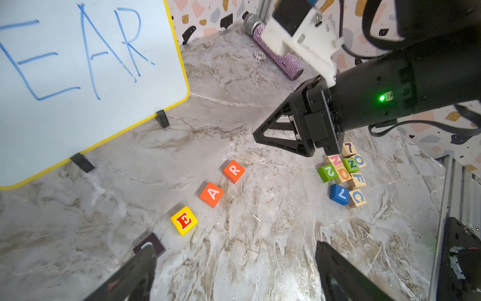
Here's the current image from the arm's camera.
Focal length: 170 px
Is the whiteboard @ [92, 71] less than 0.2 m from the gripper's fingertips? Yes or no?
No.

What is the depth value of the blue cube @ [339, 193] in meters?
Approx. 0.333 m.

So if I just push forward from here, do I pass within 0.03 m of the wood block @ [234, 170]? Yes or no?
No.

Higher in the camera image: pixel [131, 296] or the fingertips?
The fingertips.

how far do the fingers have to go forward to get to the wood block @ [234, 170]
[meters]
Approx. 0.199 m.

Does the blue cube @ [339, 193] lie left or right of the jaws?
Right.

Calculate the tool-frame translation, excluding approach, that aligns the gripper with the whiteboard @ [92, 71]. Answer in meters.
Left by 0.194 m, up by 0.081 m.

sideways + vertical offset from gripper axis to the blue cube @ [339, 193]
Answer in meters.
Right by 0.203 m, down by 0.124 m.

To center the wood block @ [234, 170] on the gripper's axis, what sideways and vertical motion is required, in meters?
Left by 0.005 m, down by 0.072 m.

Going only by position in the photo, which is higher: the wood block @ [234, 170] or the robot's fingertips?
The wood block @ [234, 170].

